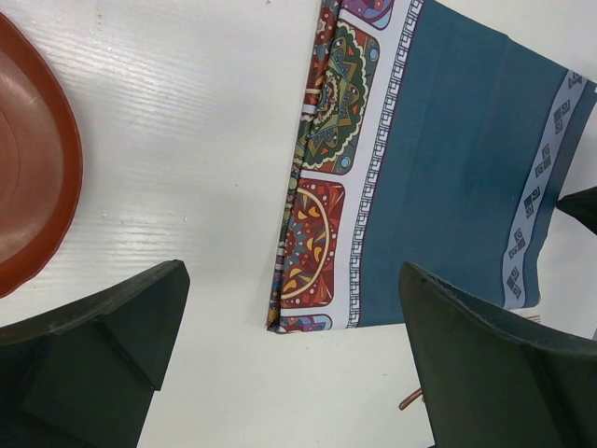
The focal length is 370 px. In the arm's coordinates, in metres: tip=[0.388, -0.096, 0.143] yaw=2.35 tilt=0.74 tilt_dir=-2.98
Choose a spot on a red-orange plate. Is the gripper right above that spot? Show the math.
Red-orange plate: at (40, 142)
Spot straight below the gripper: (209, 198)
Gap right in the image ≈ -0.093 m
Gap up in the image ≈ 0.043 m
Image right, in the arm's axes = (cos(yaw), sin(yaw)) = (cos(2.35), sin(2.35)) = (-0.703, 0.711)
Image up, in the arm's axes = (-sin(yaw), cos(yaw)) = (-0.711, -0.703)
Move = gap right × image right + gap up × image up = -0.093 × (-0.703, 0.711) + 0.043 × (-0.711, -0.703) = (0.035, -0.096) m
New position = tip + move = (0.388, -0.096) + (0.035, -0.096) = (0.423, -0.192) m
Length of the move = √(0.035² + (-0.096)²) = 0.102 m
Lined up (within 0.02 m)? 0.102 ≥ 0.02, so no
